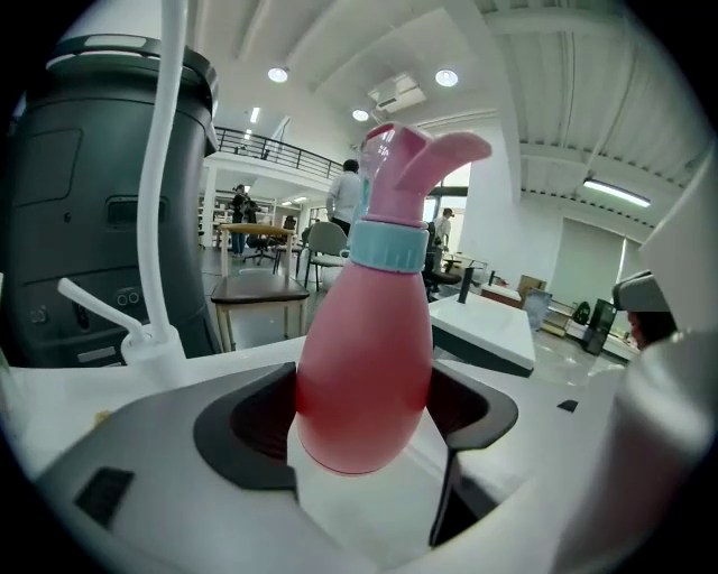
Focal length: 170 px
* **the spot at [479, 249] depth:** 140.3in
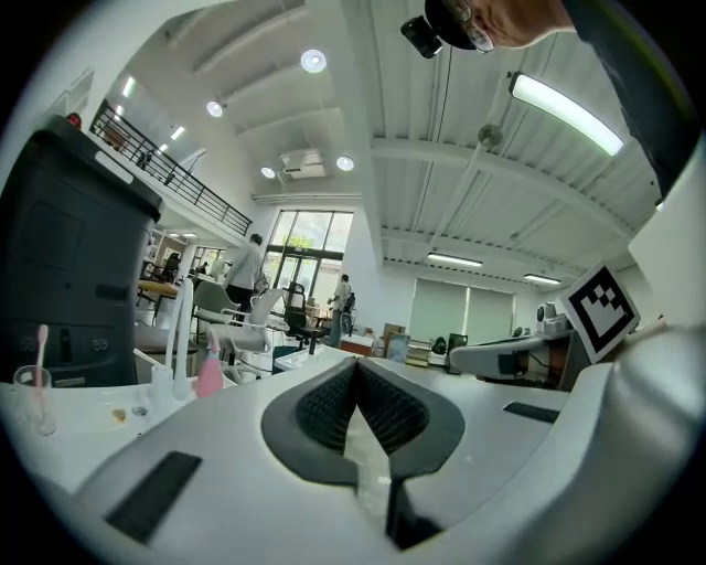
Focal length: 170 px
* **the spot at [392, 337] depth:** 162.5in
